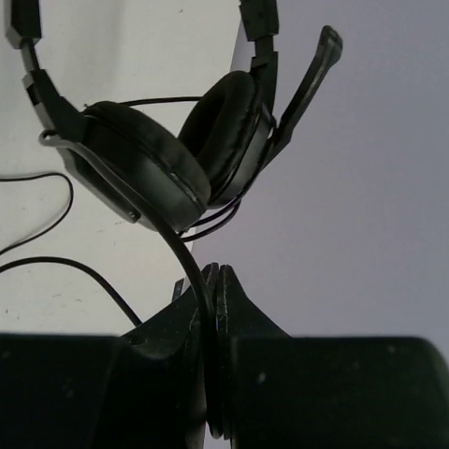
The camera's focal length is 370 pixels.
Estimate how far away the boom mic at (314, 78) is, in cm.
22.3
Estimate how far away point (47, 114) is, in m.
0.180
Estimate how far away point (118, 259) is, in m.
0.583
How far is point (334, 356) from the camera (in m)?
0.034
